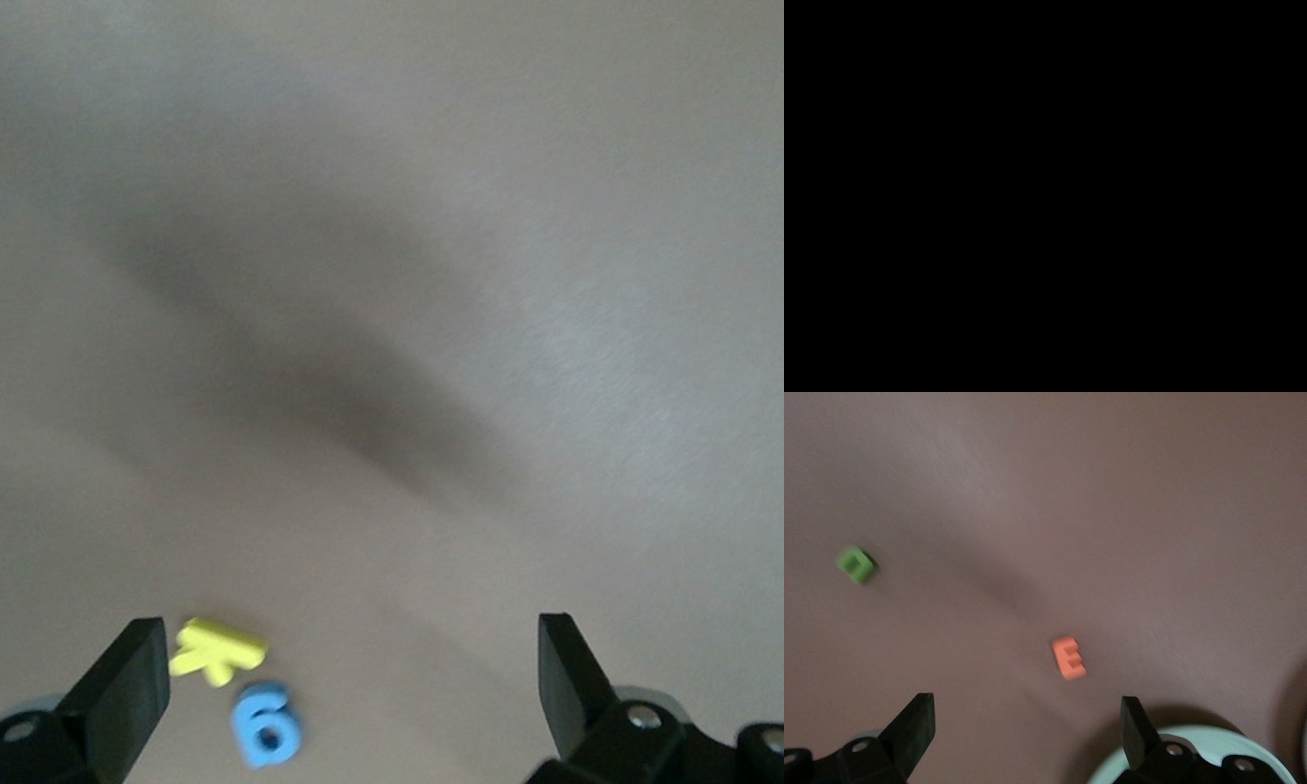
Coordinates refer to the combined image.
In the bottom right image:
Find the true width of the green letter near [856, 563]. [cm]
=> Something like 2.9 cm.
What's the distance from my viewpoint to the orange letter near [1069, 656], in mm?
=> Its depth is about 274 mm.
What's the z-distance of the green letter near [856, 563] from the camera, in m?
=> Depth: 0.272 m.
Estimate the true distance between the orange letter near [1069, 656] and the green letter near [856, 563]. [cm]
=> Around 20.1 cm.
